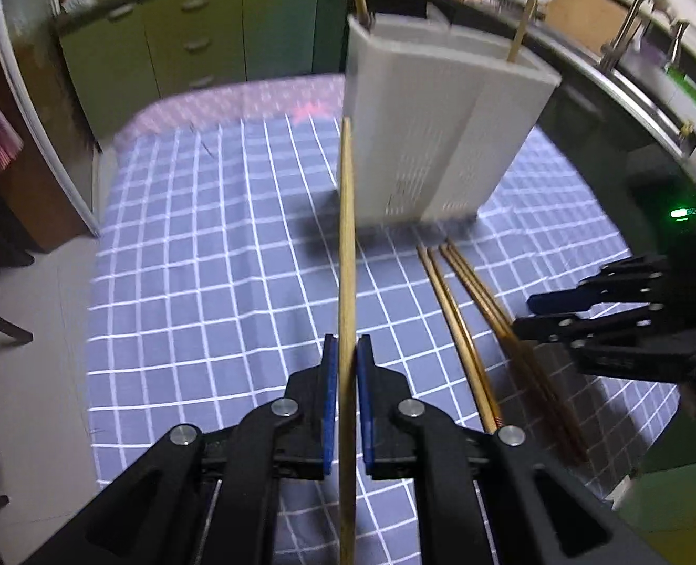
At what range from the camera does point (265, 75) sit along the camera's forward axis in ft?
4.84

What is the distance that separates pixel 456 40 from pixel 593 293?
0.21 metres

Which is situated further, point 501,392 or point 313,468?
point 501,392

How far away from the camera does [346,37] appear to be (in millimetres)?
1201

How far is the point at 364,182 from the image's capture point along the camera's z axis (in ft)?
0.72

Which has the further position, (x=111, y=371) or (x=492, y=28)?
(x=492, y=28)

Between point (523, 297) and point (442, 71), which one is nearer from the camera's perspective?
point (442, 71)

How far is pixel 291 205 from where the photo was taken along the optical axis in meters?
0.27

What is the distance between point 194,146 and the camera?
30.1 centimetres

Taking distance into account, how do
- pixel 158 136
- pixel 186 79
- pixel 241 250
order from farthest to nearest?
pixel 186 79 → pixel 158 136 → pixel 241 250

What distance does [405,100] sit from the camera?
16.0 cm

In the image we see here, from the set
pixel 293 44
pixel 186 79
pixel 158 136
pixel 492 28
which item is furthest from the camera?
pixel 293 44

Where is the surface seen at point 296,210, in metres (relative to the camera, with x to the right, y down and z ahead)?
(-0.044, -0.061, 0.271)

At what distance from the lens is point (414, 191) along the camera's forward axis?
239 millimetres

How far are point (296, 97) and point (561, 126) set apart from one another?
72.9 centimetres

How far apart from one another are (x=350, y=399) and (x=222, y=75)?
1770 mm

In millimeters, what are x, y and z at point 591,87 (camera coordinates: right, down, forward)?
(605, -467, 513)

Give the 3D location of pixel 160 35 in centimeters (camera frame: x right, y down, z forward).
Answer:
(-84.1, -109.2, 94.4)

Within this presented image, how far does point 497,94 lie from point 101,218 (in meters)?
1.46

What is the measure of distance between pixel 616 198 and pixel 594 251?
53.6cm

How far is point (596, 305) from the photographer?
10.33 inches

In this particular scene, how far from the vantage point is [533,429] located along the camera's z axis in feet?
0.66

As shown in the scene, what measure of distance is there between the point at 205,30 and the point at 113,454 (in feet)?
5.40
